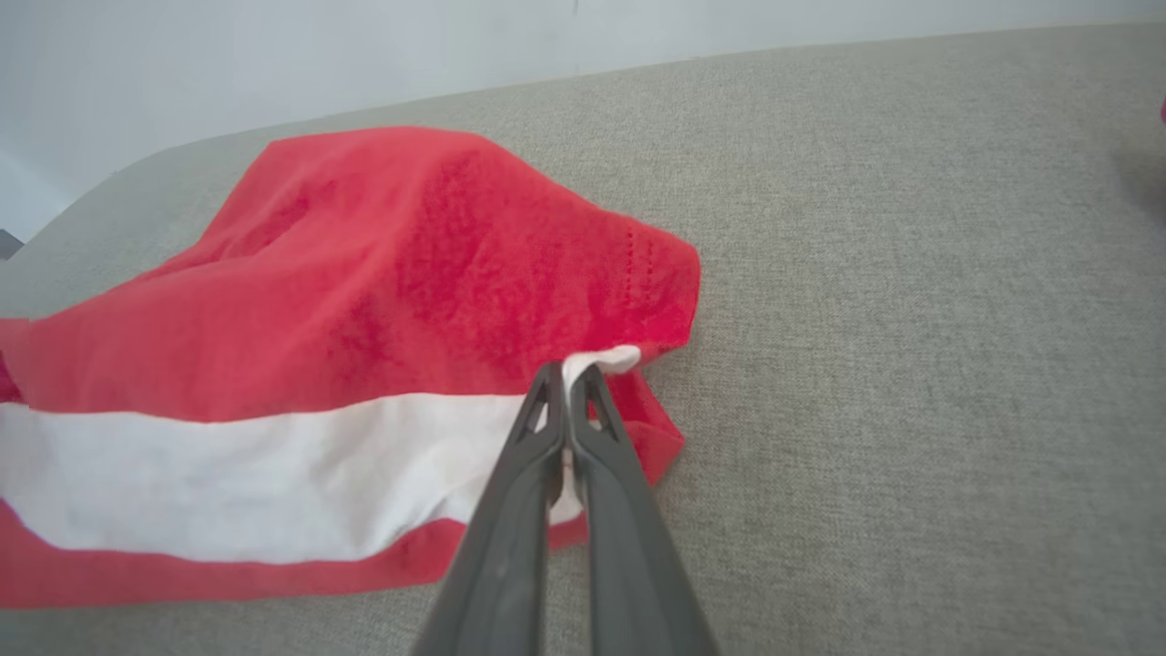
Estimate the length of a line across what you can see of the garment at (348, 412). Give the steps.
Actual size ≈ 14.5 cm
Endpoints: (338, 134), (355, 591)
Apparent size = √((355 - 338)² + (591 - 134)²) = 457 px
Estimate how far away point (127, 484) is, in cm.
11.1
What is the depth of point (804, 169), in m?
0.19
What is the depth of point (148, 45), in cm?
52.7
